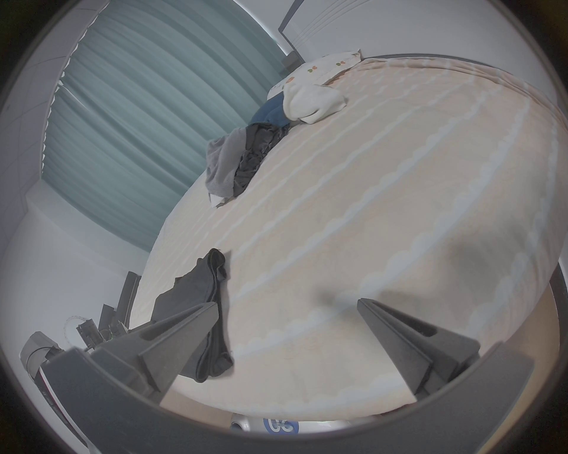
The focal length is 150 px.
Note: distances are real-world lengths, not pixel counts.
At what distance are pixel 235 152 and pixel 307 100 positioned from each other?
0.223 meters

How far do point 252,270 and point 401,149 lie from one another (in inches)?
10.31

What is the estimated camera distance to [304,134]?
341 millimetres

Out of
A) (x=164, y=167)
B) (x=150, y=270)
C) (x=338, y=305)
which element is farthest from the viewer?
(x=164, y=167)

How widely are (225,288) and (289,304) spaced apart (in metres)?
0.130

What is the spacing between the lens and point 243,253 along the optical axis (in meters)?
0.251

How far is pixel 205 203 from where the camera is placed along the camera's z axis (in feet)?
1.883

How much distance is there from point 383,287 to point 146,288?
1.076 m

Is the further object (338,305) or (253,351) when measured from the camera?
(253,351)

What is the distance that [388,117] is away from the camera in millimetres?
192

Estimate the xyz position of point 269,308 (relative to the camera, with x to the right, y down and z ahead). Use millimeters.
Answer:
(-17, 94, 167)

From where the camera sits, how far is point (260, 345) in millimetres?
147

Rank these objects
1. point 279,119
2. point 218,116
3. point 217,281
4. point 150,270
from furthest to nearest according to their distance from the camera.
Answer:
point 218,116, point 150,270, point 279,119, point 217,281

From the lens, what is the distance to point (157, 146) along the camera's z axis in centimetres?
118.9

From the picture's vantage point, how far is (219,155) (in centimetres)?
36.2

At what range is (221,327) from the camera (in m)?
0.194

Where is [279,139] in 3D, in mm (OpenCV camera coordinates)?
(-12, -266, 422)

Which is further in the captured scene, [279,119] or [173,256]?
[173,256]

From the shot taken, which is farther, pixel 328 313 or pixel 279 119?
pixel 279 119

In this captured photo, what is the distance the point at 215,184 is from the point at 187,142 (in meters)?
1.423

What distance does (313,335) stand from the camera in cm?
12.2

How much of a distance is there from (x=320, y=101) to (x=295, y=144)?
12.4 centimetres

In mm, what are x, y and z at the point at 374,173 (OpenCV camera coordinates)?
(112, -67, 166)
